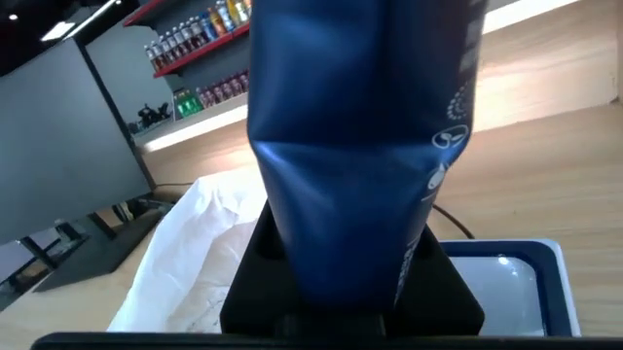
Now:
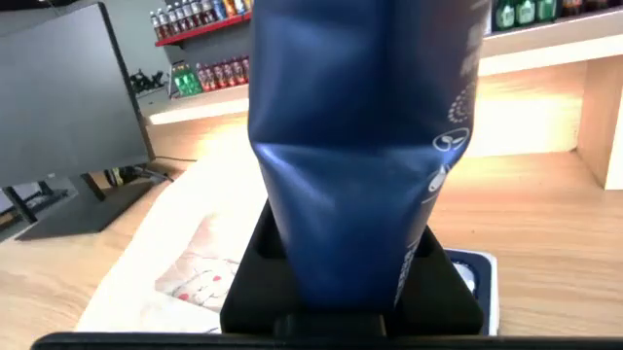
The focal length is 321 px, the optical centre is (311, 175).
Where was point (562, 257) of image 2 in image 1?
out of view
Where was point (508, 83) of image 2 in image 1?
[524, 38]
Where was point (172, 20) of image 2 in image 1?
[166, 50]
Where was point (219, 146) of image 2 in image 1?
[222, 164]
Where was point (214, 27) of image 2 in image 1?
[209, 48]
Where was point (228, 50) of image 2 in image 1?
[225, 68]
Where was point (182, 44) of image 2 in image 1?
[180, 71]
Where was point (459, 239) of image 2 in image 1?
[499, 224]
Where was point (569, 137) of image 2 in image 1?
[608, 86]
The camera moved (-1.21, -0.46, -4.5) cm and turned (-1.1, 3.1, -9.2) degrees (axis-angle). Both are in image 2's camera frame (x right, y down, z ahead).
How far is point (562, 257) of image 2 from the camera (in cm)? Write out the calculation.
Match in image 1: out of view, so can't triangulate
Estimated depth ≈ 31.7 cm
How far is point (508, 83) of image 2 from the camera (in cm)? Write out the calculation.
Match in image 1: (524, 38)
Lens distortion: small
With the camera's turn undone = (524, 38) rotated by (1.1, -3.1, 9.2) degrees = (520, 69)
Parallax in y = 69 - 83 = -14 px
Pixels from centre = 69 - 175 = -106 px
Depth = (focal length × move down - pixels from centre × move ahead) / parallax = (321 × (-0.46) - (-106) × (-4.5)) / (-14) = (-147.66 - 477) / (-14) = -624.66 / (-14) = 44.6 cm
